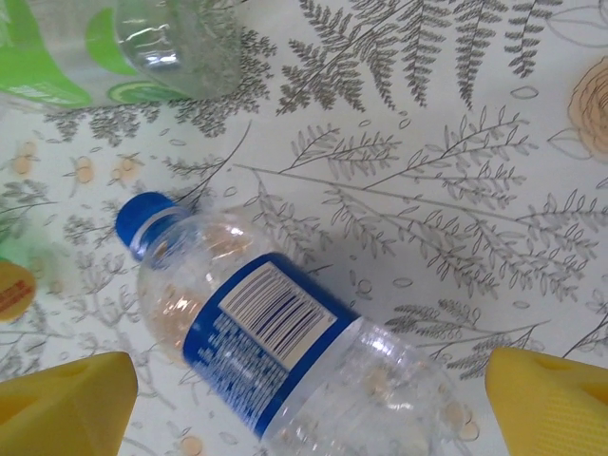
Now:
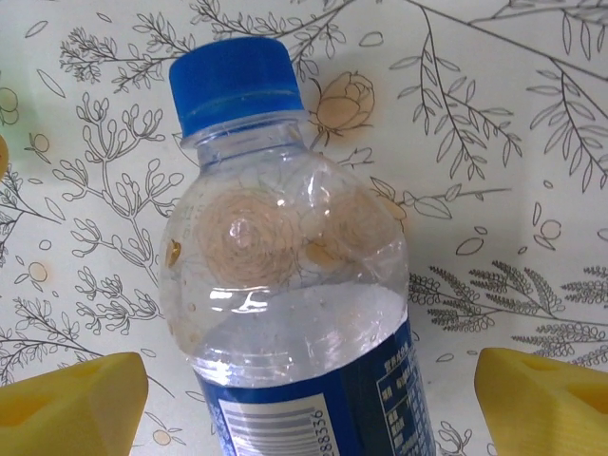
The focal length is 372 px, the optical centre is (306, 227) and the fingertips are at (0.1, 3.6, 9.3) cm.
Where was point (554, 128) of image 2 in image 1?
[345, 222]
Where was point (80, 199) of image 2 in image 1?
[82, 320]
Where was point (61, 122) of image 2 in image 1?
[67, 272]
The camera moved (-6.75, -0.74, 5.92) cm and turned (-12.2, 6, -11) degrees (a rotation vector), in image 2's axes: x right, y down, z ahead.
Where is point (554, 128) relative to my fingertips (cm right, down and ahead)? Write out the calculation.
In image 1: (345, 222)
Lens distortion: small
With the camera's turn undone = (345, 222) rotated by (12.2, -6, 11) degrees = (314, 146)
Parallax in x = 314 - 554 = -240 px
Pixels from centre = 314 - 306 = 8 px
Depth = (focal length * move right - pixels from centre * move ahead) / parallax = (372 * (-6.75) - 8 * 5.92) / (-240) = (-2511 - 47.36) / (-240) = -2558.36 / (-240) = 10.7 cm
Right of the camera = (x - centre x) * depth / focal length = (554 - 306) * 10.7 / 372 = 7.1 cm
Down from the camera = (y - centre y) * depth / focal length = (128 - 227) * 10.7 / 372 = -2.8 cm
From the fingertips = (right, down, depth) - fingertips = (7.1, -2.8, 10.7) - (0.1, 3.6, 9.3) = (7.0, -6.4, 1.4) cm
Would closing now pinch that exact spot? no
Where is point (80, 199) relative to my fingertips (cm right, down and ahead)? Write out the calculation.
In image 1: (82, 320)
Lens distortion: small
With the camera's turn undone = (82, 320) rotated by (12.2, -6, 11) degrees = (23, 193)
Parallax in x = 23 - 80 = -57 px
Pixels from centre = 23 - 306 = -283 px
Depth = (focal length * move right - pixels from centre * move ahead) / parallax = (372 * (-6.75) - (-283) * 5.92) / (-57) = (-2511 - (-1675.36)) / (-57) = -835.64 / (-57) = 14.7 cm
Right of the camera = (x - centre x) * depth / focal length = (80 - 306) * 14.7 / 372 = -8.9 cm
Down from the camera = (y - centre y) * depth / focal length = (199 - 227) * 14.7 / 372 = -1.1 cm
From the fingertips = (right, down, depth) - fingertips = (-8.9, -1.1, 14.7) - (0.1, 3.6, 9.3) = (-9.0, -4.7, 5.4) cm
Would closing now pinch that exact spot? no
